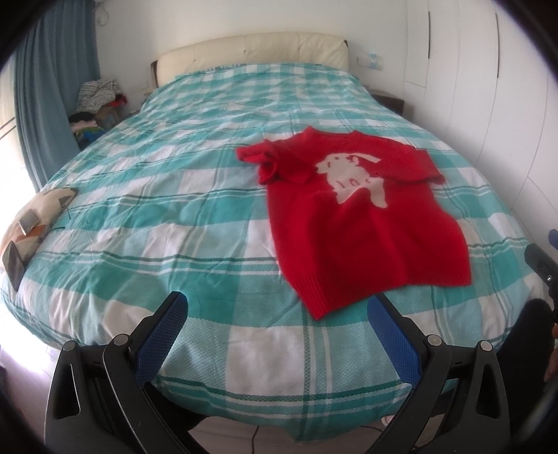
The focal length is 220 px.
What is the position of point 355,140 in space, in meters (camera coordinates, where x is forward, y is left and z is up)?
(0.506, -0.209, 0.243)

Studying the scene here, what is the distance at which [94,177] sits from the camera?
534mm

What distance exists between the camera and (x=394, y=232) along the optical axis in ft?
0.934

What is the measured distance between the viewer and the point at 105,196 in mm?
434

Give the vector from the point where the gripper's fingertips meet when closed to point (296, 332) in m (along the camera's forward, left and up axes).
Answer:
(0.075, -0.021, -0.069)

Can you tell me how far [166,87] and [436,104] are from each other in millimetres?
2191

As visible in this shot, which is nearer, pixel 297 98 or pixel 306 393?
pixel 306 393

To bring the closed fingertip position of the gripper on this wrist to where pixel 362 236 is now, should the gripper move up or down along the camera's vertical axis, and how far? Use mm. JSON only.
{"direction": "up", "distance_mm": 29}

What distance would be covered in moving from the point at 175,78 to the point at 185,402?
1.973 meters

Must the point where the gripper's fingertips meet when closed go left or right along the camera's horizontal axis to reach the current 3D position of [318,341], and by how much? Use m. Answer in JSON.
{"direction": "right", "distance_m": 0.044}

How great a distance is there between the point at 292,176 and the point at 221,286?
25.6 cm

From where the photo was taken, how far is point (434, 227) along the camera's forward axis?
295 mm

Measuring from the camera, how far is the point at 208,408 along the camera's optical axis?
0.162 metres

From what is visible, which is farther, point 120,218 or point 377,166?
point 377,166

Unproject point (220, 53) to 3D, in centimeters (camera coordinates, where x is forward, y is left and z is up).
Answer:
(124.3, 45.0, 143.3)

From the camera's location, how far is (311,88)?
1141mm

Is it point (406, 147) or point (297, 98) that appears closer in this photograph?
point (406, 147)

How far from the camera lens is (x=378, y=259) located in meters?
0.260

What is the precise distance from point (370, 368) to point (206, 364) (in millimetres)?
166

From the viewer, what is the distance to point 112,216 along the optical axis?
37.6cm

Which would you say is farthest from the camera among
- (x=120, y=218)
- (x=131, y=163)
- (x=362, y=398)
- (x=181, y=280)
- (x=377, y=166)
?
(x=131, y=163)

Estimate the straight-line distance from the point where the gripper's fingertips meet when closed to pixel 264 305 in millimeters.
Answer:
113

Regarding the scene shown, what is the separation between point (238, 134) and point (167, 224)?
387 mm

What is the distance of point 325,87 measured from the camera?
117.6cm

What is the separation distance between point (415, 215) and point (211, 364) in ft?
1.215

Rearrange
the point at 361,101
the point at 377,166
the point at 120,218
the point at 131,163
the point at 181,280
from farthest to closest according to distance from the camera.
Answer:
the point at 361,101
the point at 131,163
the point at 377,166
the point at 120,218
the point at 181,280

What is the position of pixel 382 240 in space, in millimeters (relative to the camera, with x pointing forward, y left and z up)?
(279, -150, -11)
